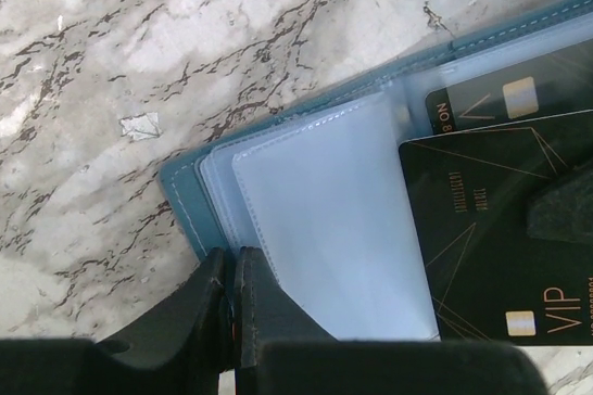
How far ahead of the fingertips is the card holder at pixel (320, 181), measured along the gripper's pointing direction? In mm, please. 18 mm
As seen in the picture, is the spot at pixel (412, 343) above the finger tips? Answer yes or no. no
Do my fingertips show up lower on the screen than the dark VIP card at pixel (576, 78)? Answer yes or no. yes
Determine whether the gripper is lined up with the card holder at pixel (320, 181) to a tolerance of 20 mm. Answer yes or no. no
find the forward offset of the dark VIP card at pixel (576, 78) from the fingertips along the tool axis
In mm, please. 34 mm
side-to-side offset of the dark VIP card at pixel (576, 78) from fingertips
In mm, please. right by 103 mm
